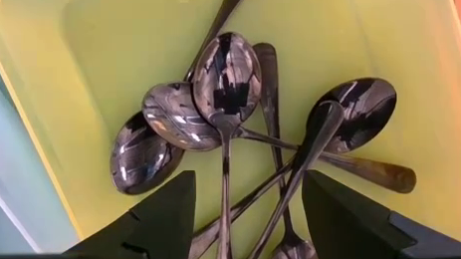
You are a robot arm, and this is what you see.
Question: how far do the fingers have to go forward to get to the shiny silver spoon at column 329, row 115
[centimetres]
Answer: 7.2 centimetres

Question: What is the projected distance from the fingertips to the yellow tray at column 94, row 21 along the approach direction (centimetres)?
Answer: 10.0 centimetres

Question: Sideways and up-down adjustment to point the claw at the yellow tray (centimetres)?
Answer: Left by 8.7 centimetres and up by 5.1 centimetres

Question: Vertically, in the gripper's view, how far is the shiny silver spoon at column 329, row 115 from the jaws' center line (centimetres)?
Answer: Up by 0.4 centimetres

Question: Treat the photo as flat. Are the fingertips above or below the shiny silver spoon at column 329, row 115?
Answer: Below

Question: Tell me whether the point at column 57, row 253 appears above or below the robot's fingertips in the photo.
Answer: Below

